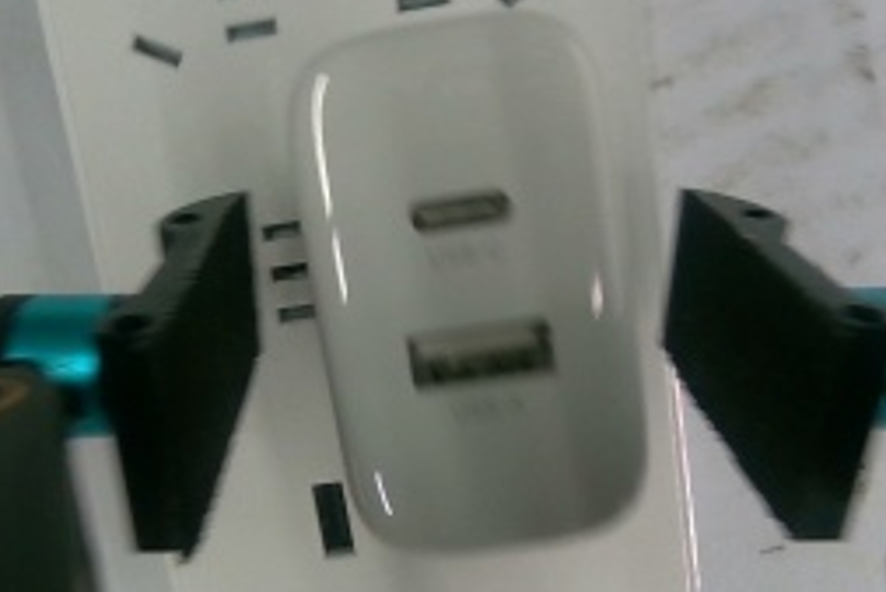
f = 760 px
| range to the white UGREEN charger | 10.6 centimeters |
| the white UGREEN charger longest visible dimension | 7.5 centimeters |
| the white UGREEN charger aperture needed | 4.1 centimeters |
